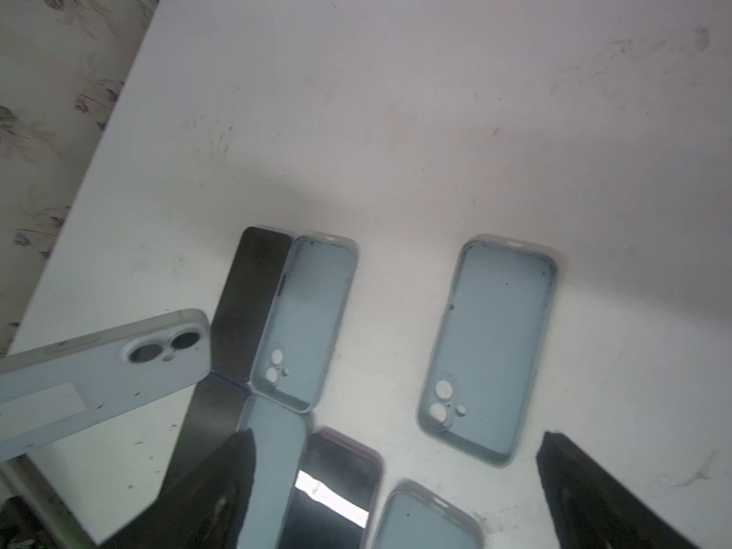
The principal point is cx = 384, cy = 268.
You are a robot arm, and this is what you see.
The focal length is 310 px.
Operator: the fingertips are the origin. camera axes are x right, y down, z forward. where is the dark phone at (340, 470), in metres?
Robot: (-0.043, 0.103, 0.161)
